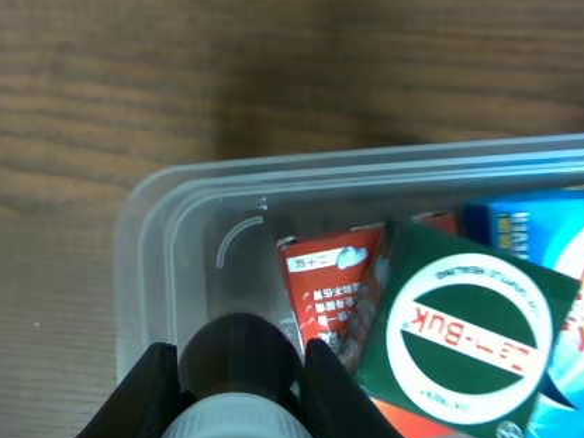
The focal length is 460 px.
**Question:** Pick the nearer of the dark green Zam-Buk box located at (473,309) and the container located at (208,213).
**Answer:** dark green Zam-Buk box

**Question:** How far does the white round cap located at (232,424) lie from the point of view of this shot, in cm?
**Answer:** 6.7

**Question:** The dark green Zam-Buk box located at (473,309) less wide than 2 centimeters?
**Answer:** No

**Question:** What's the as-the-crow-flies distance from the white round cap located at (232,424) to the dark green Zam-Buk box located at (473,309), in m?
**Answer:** 0.113

